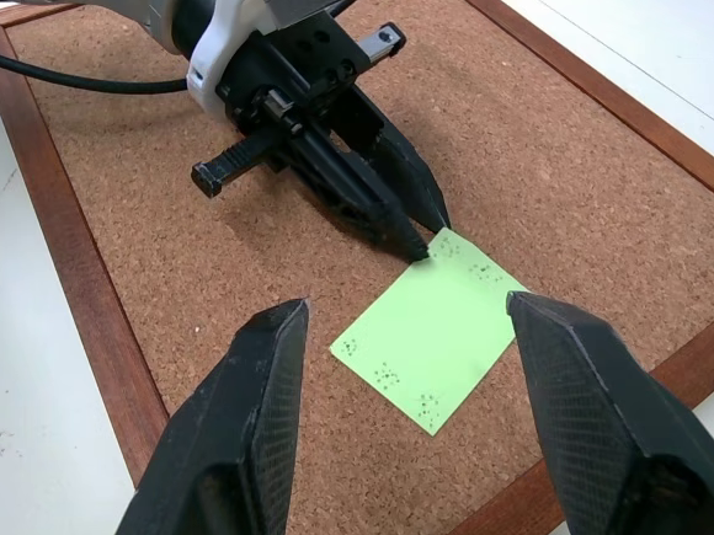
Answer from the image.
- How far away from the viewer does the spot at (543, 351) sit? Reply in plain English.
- Depth: 86 mm.
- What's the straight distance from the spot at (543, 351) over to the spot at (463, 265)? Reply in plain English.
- About 124 mm.
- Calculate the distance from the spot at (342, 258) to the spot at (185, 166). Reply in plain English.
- Close to 95 mm.
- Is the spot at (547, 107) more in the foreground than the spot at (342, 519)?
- no
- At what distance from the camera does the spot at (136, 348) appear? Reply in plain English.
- It's roughly 188 mm from the lens.
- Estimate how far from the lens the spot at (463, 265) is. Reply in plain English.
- 208 mm.
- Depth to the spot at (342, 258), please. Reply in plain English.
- Roughly 209 mm.
